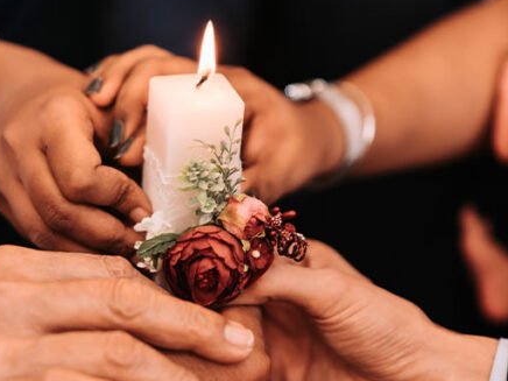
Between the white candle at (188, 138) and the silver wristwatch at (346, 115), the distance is 22.8 centimeters.
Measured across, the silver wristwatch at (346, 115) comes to 5.3 centimeters.
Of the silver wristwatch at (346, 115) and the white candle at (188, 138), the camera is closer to the white candle.
